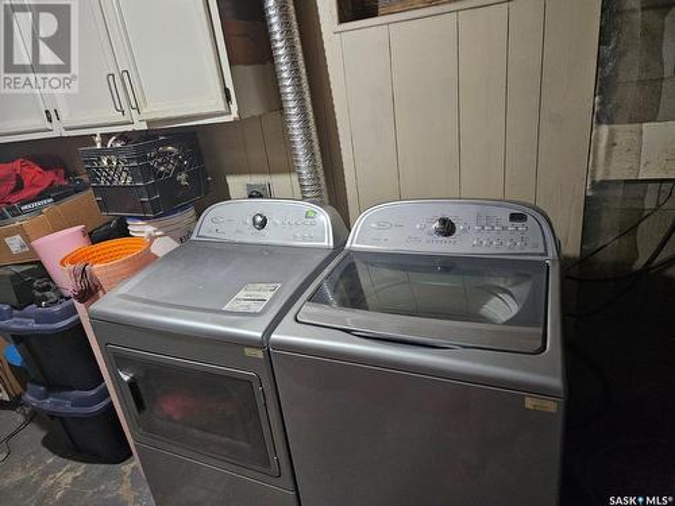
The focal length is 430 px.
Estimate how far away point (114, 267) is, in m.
1.619
